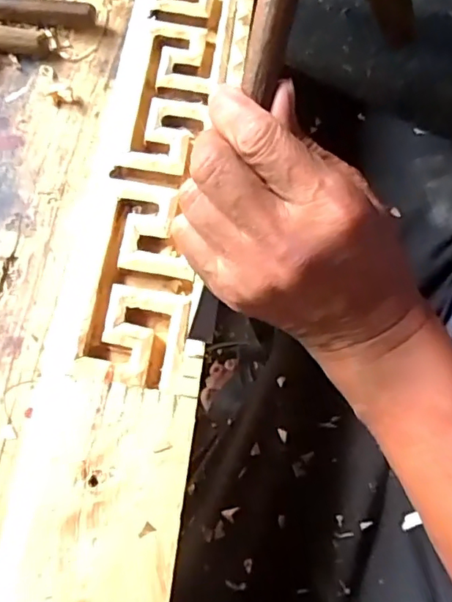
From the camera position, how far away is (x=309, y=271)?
235 mm

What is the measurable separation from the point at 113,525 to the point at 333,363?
0.132 metres

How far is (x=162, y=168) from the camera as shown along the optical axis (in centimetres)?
31.3

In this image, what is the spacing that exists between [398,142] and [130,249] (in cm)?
29.2

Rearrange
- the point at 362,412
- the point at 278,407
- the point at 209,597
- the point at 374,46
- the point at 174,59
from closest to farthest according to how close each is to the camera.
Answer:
the point at 362,412 → the point at 174,59 → the point at 209,597 → the point at 278,407 → the point at 374,46

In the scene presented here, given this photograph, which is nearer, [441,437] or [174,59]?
[441,437]

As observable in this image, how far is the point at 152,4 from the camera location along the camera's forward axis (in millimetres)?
340

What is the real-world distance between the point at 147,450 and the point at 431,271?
0.276 metres

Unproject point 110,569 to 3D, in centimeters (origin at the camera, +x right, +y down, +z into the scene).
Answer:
(-5.4, 11.9, 26.3)

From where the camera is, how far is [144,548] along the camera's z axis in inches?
10.51

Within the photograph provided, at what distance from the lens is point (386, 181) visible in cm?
46.1

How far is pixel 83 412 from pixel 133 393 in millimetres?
27

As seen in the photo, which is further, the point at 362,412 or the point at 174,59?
the point at 174,59

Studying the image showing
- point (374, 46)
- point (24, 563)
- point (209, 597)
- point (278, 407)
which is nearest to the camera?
point (24, 563)

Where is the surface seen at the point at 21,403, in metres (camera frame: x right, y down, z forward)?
(-0.114, 0.055, 0.302)

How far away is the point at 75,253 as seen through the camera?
1.038ft

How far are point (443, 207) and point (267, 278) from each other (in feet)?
0.920

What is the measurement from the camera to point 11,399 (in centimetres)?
30.2

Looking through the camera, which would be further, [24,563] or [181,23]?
[181,23]

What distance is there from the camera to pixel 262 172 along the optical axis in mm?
231

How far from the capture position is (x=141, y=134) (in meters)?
0.318

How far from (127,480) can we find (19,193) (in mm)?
184

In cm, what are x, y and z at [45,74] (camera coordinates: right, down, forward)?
(-12.6, -15.8, 35.0)
